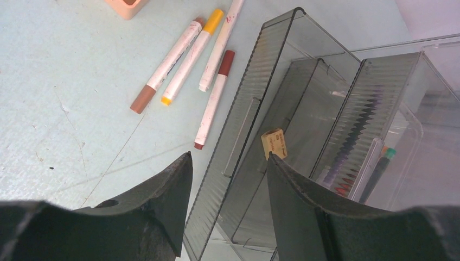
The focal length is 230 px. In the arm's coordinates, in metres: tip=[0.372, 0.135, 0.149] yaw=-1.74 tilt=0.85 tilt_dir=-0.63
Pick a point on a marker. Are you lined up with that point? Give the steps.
Marker: pixel (193, 29)
Going straight down, the gripper lands at: (176, 128)
Gap right in the picture ~ 0.018 m
Gap up in the picture ~ 0.108 m
Picture right, in the arm's axes = (cos(yaw), sin(yaw)) = (cos(-1.74), sin(-1.74)) = (-0.168, -0.986)
Picture up, in the arm's axes = (-sin(yaw), cos(yaw)) = (0.986, -0.168)
Move = gap right * picture right + gap up * picture up = 0.018 * (-0.168, -0.986) + 0.108 * (0.986, -0.168) = (0.103, -0.036) m
Goal = tip + move = (0.372, 0.135) + (0.103, -0.036) = (0.475, 0.099) m
Distance to move = sqrt(0.103**2 + (-0.036)**2) = 0.109 m
Lined up (within 0.02 m)? 0.109 >= 0.02, so no
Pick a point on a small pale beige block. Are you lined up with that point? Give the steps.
Small pale beige block: pixel (125, 10)
Going straight down, the gripper lands at: (176, 128)
Gap right in the picture ~ -0.050 m
Gap up in the picture ~ 0.112 m
Picture right, in the arm's axes = (cos(yaw), sin(yaw)) = (cos(-1.74), sin(-1.74)) = (-0.168, -0.986)
Picture up, in the arm's axes = (-sin(yaw), cos(yaw)) = (0.986, -0.168)
Move = gap right * picture right + gap up * picture up = -0.050 * (-0.168, -0.986) + 0.112 * (0.986, -0.168) = (0.119, 0.030) m
Goal = tip + move = (0.372, 0.135) + (0.119, 0.030) = (0.491, 0.165) m
Distance to move = sqrt(0.119**2 + 0.030**2) = 0.123 m
Lined up (within 0.02 m)? 0.123 >= 0.02, so no
